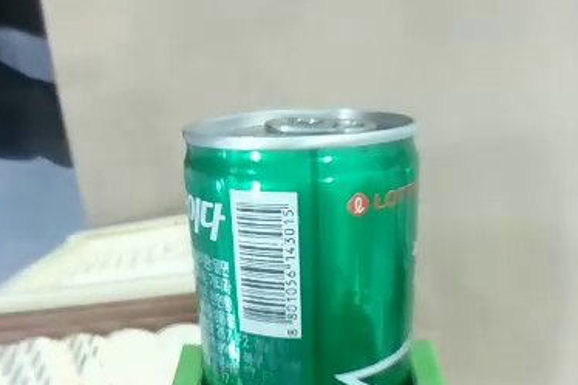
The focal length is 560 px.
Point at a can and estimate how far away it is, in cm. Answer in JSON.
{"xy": [303, 197], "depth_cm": 10.2}
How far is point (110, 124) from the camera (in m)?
0.438
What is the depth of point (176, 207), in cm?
45.0
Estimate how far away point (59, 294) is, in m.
0.279
